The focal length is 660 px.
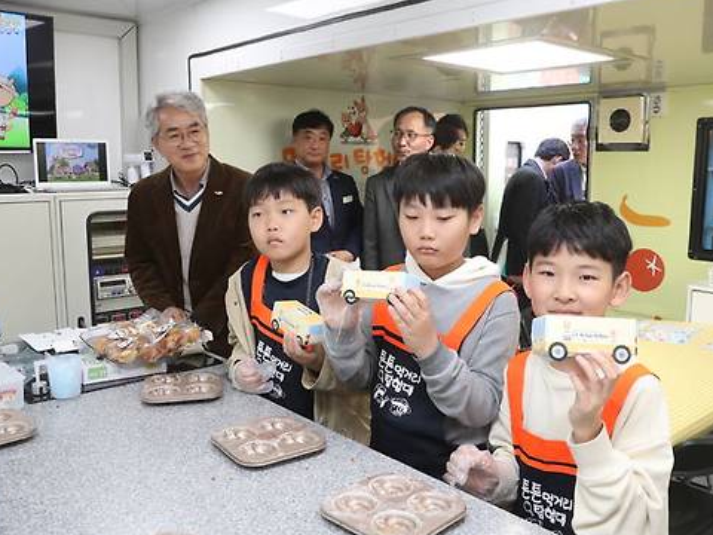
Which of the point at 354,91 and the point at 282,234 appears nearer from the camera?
the point at 282,234

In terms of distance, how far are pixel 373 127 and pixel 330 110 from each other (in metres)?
0.45

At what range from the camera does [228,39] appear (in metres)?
3.45

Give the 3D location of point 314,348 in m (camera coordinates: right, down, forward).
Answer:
(-0.12, 0.22, 1.80)

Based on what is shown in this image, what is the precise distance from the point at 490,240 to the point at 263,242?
3802mm

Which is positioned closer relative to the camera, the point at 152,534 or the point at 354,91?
the point at 152,534

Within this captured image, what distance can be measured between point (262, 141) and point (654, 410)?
3138 mm

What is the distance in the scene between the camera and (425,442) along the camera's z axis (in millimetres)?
1646

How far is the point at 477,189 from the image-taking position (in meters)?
1.62

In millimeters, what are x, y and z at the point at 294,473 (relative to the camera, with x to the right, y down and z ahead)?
(-132, 439, 1405)

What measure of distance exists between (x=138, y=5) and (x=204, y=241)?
7.45 feet

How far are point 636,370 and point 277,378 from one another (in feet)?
3.44

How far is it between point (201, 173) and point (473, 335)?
5.13 feet

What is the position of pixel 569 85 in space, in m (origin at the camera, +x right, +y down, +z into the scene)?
(1.33, -1.14, 4.12)

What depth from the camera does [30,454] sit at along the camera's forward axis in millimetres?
1521

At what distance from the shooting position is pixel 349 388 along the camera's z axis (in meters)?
1.87

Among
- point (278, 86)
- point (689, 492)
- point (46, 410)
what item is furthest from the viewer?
point (278, 86)

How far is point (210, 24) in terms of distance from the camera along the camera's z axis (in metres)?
3.59

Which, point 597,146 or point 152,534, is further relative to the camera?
point 597,146

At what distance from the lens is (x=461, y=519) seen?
1207 millimetres

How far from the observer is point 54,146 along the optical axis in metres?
4.24

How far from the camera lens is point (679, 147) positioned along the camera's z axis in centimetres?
392

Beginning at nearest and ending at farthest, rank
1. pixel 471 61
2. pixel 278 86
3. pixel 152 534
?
pixel 152 534, pixel 471 61, pixel 278 86
